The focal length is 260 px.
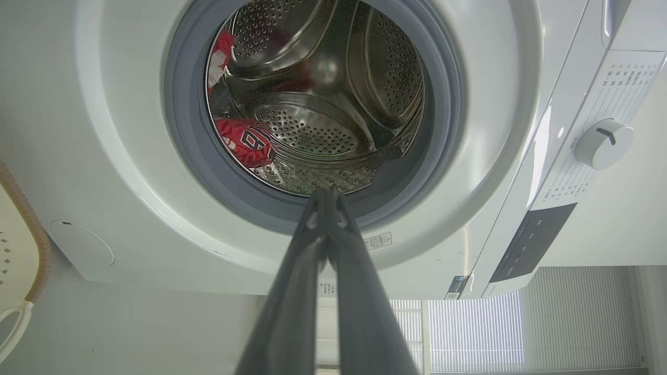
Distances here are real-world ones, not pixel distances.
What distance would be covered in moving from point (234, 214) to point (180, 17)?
25.7 cm

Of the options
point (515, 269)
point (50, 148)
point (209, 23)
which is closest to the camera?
point (209, 23)

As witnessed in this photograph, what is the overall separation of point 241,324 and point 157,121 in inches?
50.92

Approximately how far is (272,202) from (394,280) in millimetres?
237

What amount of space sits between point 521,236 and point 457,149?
183mm

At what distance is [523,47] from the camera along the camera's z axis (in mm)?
246

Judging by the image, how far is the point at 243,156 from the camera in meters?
0.471

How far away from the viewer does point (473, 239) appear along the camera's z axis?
0.373 meters

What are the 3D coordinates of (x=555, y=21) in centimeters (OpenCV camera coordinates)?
(20.6, -14.7, 22.6)

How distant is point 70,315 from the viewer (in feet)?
1.564

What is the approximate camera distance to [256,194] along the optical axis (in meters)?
0.415

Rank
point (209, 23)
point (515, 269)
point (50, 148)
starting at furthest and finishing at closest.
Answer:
1. point (515, 269)
2. point (50, 148)
3. point (209, 23)

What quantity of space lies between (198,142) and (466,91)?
328mm

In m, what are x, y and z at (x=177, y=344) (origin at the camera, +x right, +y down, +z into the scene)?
(-0.490, 0.522, 0.807)

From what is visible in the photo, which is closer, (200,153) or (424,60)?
(424,60)

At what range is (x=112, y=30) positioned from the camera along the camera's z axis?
26.0cm

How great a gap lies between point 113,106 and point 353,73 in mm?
484

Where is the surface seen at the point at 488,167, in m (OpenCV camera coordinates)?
(0.198, -0.017, 0.323)

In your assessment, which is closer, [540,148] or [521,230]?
[540,148]

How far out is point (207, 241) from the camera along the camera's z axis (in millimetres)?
407

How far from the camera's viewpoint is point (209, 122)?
38.3 cm

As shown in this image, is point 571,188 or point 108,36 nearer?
point 108,36

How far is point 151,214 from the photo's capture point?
14.57 inches
